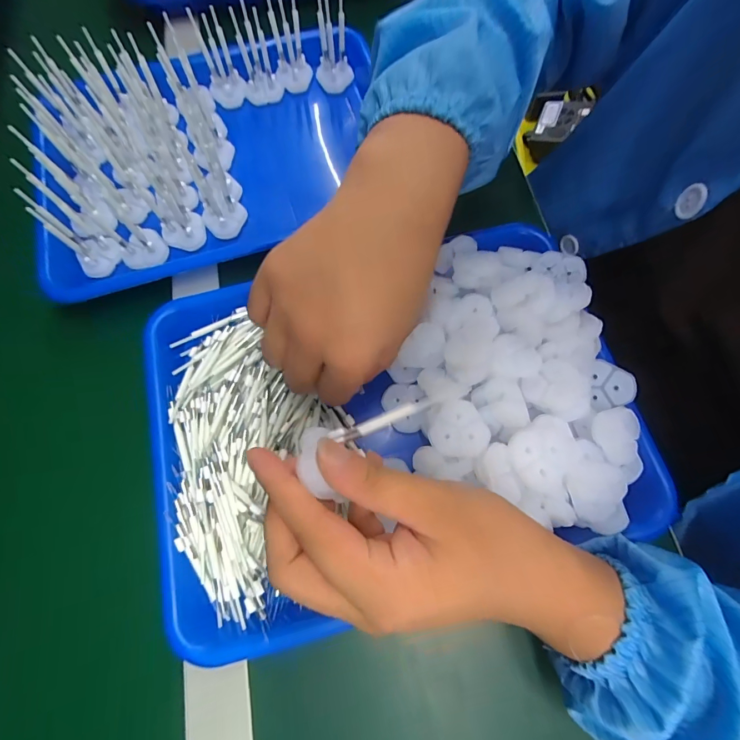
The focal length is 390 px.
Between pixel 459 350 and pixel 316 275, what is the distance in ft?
0.414

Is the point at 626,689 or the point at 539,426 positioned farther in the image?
the point at 539,426

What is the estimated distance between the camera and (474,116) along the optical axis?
21.7cm

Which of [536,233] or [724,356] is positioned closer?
[724,356]

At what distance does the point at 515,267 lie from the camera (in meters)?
0.308

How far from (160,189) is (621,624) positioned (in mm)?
442

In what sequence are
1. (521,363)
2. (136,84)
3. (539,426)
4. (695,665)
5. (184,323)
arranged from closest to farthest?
(695,665), (539,426), (521,363), (184,323), (136,84)

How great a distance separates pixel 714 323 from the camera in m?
0.268

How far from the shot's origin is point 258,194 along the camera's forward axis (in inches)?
14.54

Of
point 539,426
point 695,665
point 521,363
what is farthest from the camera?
point 521,363

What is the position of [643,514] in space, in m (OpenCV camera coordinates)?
(0.177, 0.093, 0.253)

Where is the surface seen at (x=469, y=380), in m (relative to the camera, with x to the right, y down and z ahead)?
(0.069, 0.008, 0.272)

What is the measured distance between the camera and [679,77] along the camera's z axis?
228 millimetres

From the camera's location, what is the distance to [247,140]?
39.3 centimetres

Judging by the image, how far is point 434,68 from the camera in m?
0.208

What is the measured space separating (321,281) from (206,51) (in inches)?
13.37

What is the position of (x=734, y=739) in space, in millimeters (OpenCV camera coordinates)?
(152, 155, 164)

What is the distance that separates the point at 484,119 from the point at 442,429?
0.184 meters

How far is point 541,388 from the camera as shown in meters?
0.265

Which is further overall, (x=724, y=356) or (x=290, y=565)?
(x=724, y=356)

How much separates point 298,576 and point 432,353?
173mm

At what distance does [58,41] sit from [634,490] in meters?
0.568

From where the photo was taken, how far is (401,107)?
8.55 inches
